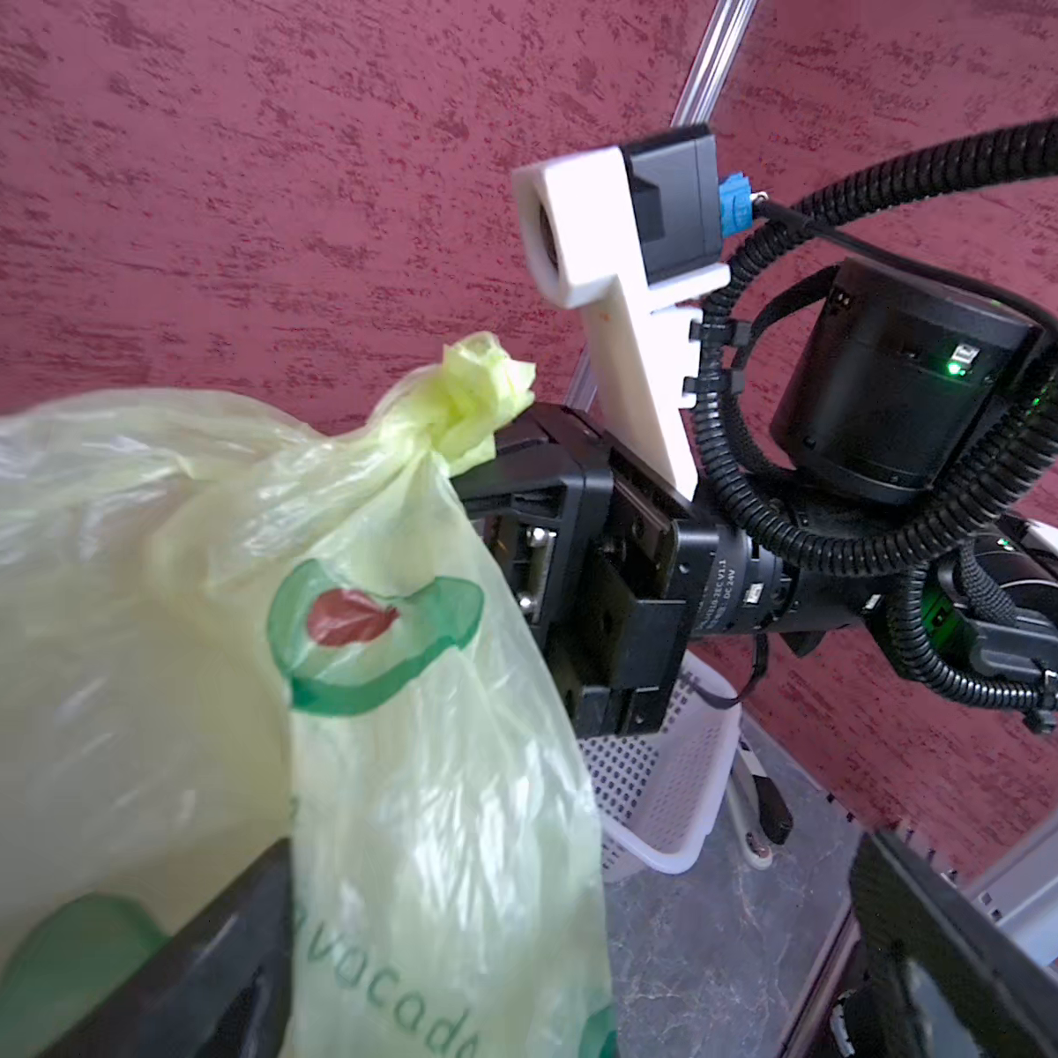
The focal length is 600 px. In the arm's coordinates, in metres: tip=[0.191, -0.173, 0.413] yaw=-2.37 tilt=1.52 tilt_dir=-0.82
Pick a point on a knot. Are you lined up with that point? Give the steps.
Knot: pixel (477, 403)
Where the gripper would land, going straight down: (578, 870)
Gap right in the image ≈ -0.040 m
Gap up in the image ≈ 0.064 m
Image right, in the arm's axes = (cos(yaw), sin(yaw)) = (cos(-2.37), sin(-2.37)) = (-0.717, -0.697)
Image up, in the arm's axes = (-sin(yaw), cos(yaw)) = (0.697, -0.717)
Move = gap right × image right + gap up × image up = -0.040 × (-0.717, -0.697) + 0.064 × (0.697, -0.717) = (0.073, -0.018) m
Target = tip + move = (0.191, -0.173) + (0.073, -0.018) = (0.264, -0.191) m
Distance to move = √(0.073² + (-0.018)²) = 0.075 m
Lined up (within 0.02 m)? 0.075 ≥ 0.02, so no
